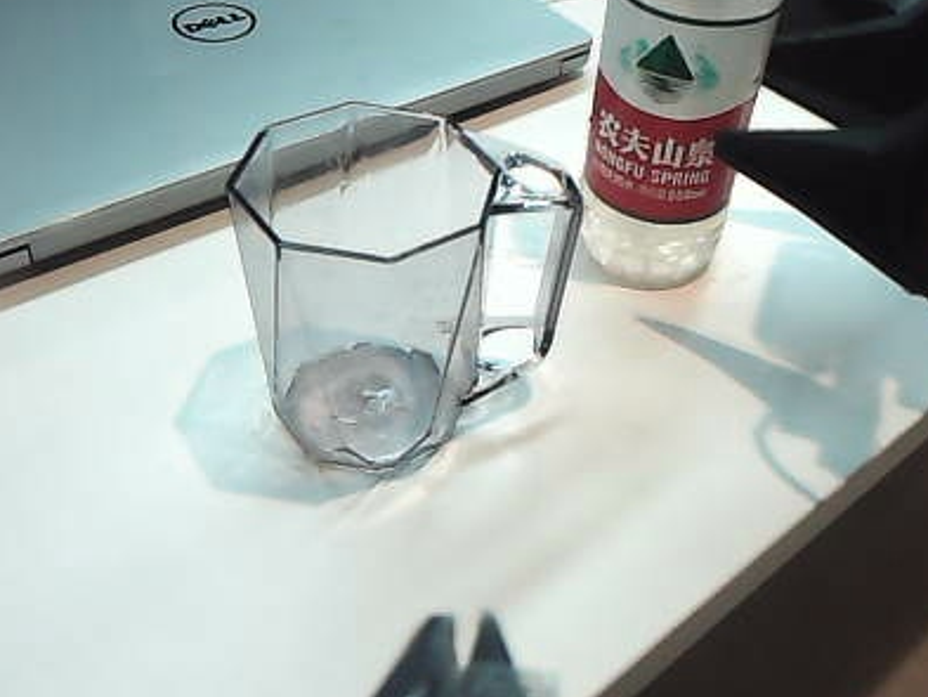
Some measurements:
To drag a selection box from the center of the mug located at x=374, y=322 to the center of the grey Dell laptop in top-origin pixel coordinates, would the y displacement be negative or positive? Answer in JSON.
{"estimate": "negative"}

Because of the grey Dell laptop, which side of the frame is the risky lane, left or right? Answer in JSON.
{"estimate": "left"}

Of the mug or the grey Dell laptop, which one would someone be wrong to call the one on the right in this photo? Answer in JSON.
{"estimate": "the grey Dell laptop"}

